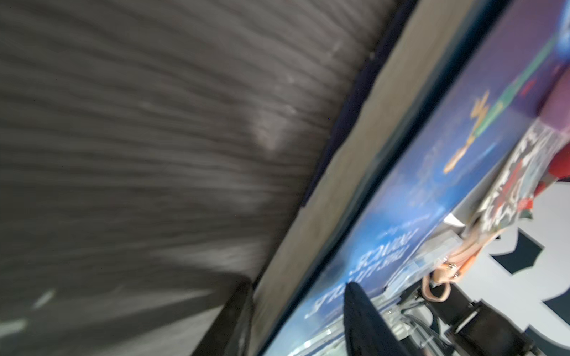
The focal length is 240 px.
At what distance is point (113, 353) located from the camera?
74 millimetres

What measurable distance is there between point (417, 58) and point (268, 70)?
0.03m

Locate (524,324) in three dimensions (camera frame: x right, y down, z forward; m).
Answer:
(0.581, 0.331, 0.579)

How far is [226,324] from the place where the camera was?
0.07m

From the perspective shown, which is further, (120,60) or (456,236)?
(456,236)

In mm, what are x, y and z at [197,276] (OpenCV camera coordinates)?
(-25, 26, 70)

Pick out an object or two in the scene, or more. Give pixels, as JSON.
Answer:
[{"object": "blurred blue book", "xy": [406, 186]}]

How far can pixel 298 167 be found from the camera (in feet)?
0.20

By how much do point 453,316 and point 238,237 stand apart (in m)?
0.50

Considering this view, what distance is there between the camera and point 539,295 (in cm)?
56.3

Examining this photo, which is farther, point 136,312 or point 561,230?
point 561,230

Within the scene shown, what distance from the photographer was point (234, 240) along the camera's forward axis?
6.9cm

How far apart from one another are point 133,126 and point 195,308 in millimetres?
65

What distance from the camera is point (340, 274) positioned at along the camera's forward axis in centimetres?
9.8

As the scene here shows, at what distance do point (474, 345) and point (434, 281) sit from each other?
125mm

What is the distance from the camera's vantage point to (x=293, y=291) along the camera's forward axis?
0.277 feet

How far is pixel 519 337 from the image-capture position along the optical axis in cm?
36.6

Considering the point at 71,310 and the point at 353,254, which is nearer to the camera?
the point at 71,310
